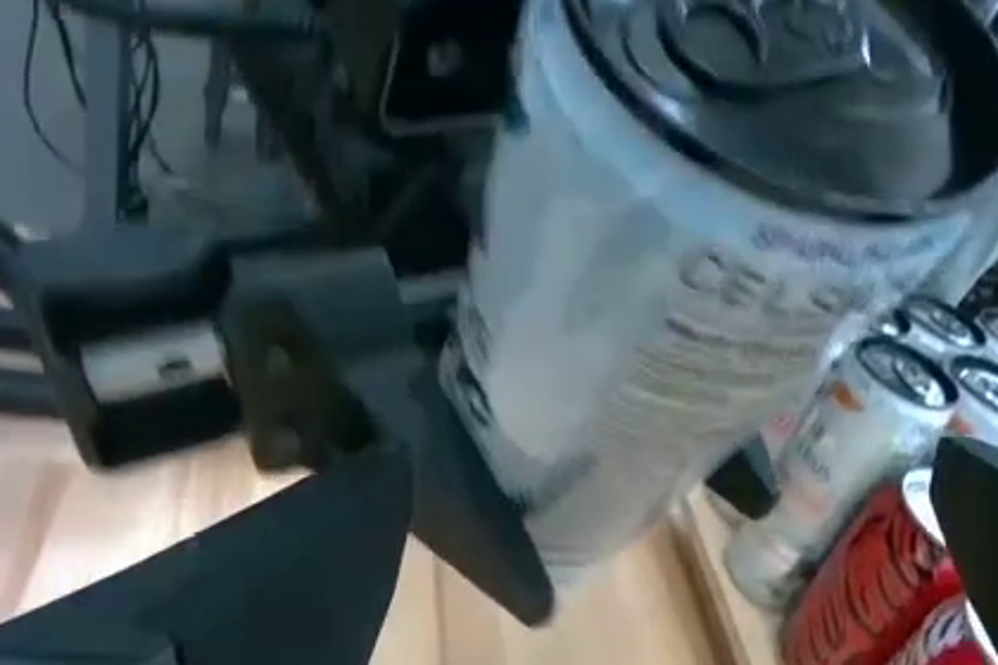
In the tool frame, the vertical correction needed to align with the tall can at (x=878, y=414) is 4 inches down.
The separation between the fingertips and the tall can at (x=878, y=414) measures 11 inches.
